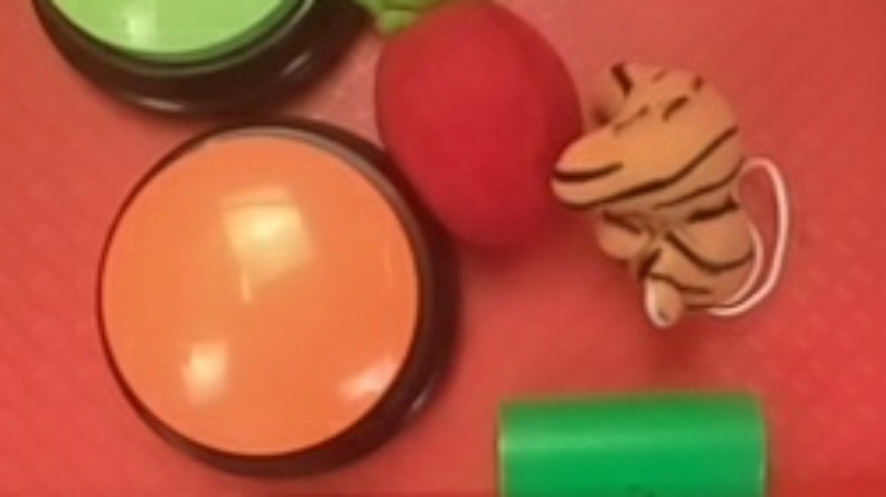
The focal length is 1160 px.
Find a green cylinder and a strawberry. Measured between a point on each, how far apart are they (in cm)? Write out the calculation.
Green cylinder: pixel (635, 460), depth ≈ 27.8 cm
Strawberry: pixel (471, 106), depth ≈ 26.4 cm
Gap in the image plane ≈ 9.1 cm
Depth gap = 27.8 − 26.4 = 1.4 cm
Total distance = √(gap in the image plane² + depth gap²) = √(9.1² + 1.4²) = 9.2 cm
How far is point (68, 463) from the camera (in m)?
0.30
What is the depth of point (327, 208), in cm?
27.1
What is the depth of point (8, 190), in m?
0.30
